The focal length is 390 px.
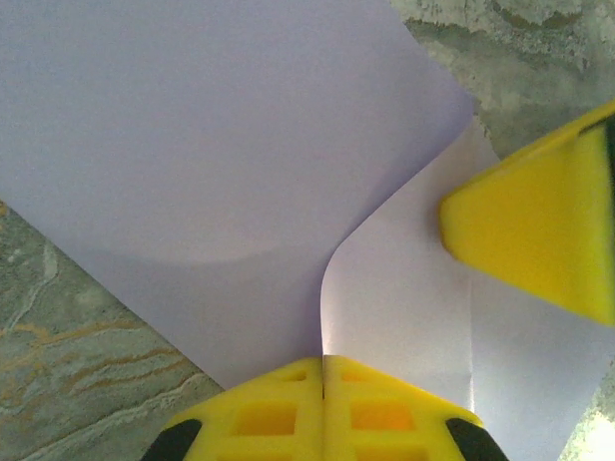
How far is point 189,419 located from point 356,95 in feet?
0.27

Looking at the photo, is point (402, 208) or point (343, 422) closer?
point (343, 422)

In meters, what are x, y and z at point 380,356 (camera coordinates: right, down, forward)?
(0.019, 0.033, 0.101)

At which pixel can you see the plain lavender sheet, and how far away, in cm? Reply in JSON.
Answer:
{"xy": [192, 142], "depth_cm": 8.5}

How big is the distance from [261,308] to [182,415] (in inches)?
1.17

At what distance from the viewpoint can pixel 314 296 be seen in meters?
0.10

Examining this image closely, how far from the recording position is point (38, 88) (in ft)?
0.25

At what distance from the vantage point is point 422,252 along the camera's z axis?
10.6 centimetres

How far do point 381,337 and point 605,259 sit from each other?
0.173ft

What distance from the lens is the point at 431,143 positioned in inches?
4.24

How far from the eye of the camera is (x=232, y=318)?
0.09 m

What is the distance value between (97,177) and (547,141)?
0.332 ft

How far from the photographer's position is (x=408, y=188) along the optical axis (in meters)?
0.10

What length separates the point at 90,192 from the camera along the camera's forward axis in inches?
3.07

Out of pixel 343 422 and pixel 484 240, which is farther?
pixel 484 240

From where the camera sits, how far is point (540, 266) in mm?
75

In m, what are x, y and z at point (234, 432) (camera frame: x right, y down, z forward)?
(-0.012, 0.033, 0.063)

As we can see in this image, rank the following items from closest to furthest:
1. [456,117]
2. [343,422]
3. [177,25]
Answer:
[343,422] < [177,25] < [456,117]
